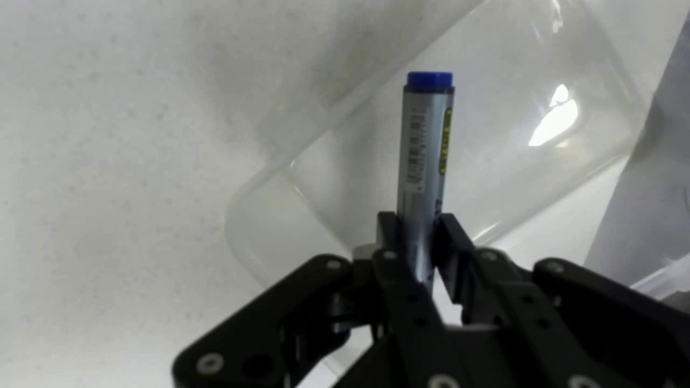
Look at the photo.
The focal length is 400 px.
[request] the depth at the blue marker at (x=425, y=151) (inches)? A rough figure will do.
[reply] 6
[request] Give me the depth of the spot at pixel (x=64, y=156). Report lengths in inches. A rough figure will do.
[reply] 8
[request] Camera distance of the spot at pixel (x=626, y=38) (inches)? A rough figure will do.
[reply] 7
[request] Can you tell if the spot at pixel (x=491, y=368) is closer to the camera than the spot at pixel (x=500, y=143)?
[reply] yes
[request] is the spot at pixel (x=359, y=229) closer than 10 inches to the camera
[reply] yes
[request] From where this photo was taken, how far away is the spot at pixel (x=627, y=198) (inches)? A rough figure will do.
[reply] 8
